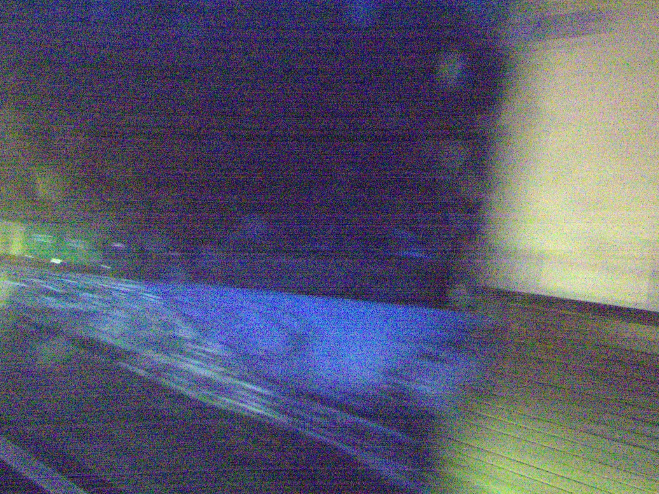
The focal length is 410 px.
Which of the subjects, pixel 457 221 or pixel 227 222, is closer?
pixel 457 221

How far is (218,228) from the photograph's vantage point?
47.4 feet

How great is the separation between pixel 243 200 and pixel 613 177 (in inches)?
567

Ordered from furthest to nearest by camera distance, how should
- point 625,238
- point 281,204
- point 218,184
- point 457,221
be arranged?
point 218,184
point 281,204
point 457,221
point 625,238

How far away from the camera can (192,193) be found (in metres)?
16.0

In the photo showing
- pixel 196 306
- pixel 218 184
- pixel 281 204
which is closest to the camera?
pixel 196 306

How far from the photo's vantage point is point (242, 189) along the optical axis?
653 inches

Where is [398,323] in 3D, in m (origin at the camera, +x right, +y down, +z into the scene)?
(1.52, 1.64, 9.00)

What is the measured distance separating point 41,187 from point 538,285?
59.3 feet

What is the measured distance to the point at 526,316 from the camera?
7.32 ft

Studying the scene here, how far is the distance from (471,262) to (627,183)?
1049 cm

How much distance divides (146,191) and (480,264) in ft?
37.5

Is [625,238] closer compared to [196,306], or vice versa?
[625,238]

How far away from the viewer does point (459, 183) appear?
53.7 ft

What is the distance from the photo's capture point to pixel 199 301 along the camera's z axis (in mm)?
9409

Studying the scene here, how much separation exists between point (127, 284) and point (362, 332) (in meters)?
6.97

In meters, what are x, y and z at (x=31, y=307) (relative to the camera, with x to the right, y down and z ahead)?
(-5.28, 1.03, 7.11)

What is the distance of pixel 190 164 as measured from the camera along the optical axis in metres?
17.7

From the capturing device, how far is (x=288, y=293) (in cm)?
1302

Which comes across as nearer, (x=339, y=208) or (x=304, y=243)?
(x=304, y=243)

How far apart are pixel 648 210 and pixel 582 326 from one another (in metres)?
1.56

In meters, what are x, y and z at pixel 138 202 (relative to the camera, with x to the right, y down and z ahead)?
(-6.54, -1.47, 13.91)

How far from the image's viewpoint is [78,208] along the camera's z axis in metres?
14.0
